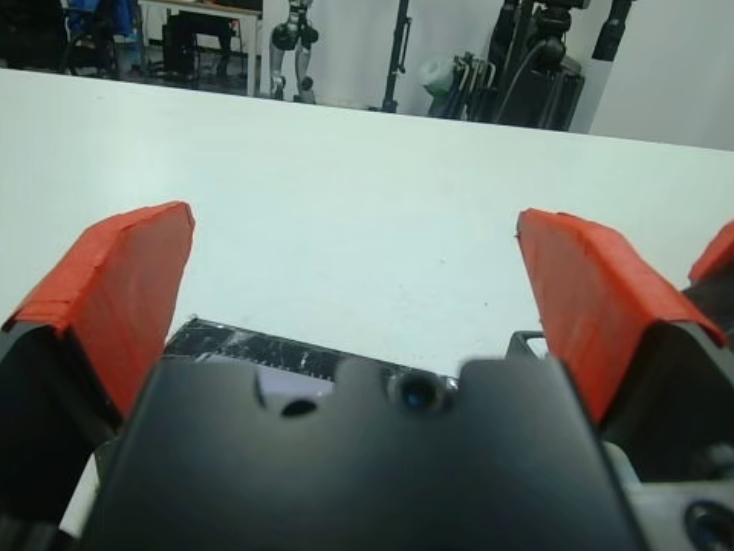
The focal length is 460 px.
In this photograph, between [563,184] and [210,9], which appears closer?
[563,184]

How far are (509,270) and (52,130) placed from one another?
0.388 metres

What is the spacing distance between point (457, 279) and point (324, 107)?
42.6cm

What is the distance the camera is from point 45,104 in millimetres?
440

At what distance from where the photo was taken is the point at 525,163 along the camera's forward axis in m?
0.514

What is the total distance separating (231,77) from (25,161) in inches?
121.00

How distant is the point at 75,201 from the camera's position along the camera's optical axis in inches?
11.00

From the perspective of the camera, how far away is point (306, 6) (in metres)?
2.135

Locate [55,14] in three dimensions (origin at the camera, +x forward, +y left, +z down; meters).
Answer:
(1.708, 1.200, -1.005)

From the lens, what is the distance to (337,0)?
2454 mm

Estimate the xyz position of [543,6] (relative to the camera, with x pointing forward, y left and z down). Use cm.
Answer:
(166.9, -65.0, -98.8)

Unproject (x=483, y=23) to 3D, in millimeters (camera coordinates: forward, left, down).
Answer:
(2539, -655, -1408)

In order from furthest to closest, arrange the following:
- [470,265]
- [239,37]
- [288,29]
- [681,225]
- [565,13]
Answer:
[239,37], [288,29], [565,13], [681,225], [470,265]

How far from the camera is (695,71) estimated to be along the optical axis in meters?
2.599

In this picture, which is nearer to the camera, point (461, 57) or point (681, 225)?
point (681, 225)

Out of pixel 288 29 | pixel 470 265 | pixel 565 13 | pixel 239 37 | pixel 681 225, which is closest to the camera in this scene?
pixel 470 265

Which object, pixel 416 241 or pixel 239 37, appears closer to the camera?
pixel 416 241

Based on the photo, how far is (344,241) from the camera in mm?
284

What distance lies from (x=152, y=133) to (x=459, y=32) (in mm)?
2577

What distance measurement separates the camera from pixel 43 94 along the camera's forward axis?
1.556 ft

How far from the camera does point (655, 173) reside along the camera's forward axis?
0.550m

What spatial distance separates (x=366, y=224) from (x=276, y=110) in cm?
31.9

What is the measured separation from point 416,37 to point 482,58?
0.393 metres
